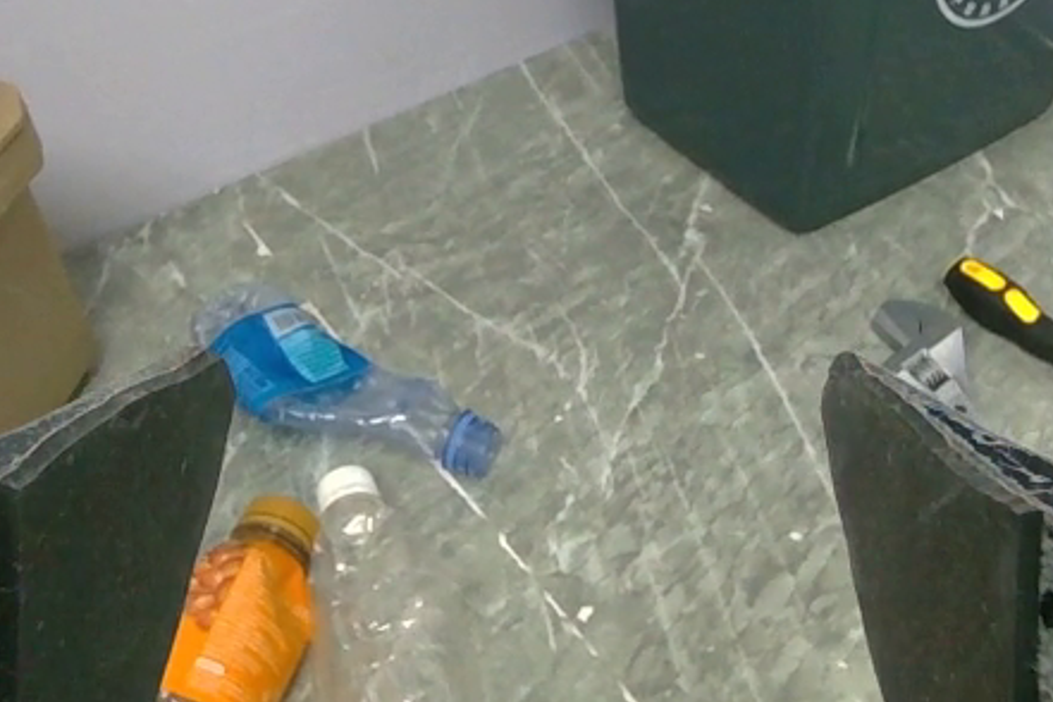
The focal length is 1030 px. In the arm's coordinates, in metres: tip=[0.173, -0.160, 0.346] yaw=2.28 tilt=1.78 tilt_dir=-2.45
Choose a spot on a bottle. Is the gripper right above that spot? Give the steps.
Bottle: pixel (311, 385)
Spot straight below the gripper: below the image
Offset right in the image ≈ -0.150 m
Offset up in the image ≈ 0.290 m
Image right, in the arm's axes = (cos(yaw), sin(yaw)) = (cos(2.28), sin(2.28)) = (-0.651, 0.759)
Image up, in the arm's axes = (-sin(yaw), cos(yaw)) = (-0.759, -0.651)
Move = offset right * image right + offset up * image up = -0.150 * (-0.651, 0.759) + 0.290 * (-0.759, -0.651) = (-0.122, -0.303) m
Target = tip + move = (0.173, -0.160) + (-0.122, -0.303) = (0.051, -0.463) m
Length of the move = sqrt((-0.122)^2 + (-0.303)^2) = 0.327 m
Lined up (within 0.02 m)? 0.327 >= 0.02, so no
